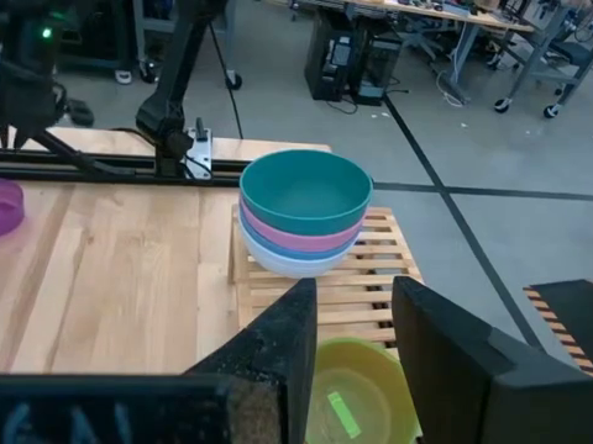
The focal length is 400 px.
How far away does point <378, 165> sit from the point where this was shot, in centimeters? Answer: I'd estimate 253.4 cm.
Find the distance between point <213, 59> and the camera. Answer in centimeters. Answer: Approximately 319.4 cm.
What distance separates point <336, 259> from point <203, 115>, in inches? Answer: Roughly 92.3 in in a straight line.
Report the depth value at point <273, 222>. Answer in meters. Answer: That's 0.414 m.
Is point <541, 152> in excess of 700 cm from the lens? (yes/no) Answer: No.
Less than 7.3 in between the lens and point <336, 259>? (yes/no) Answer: No.
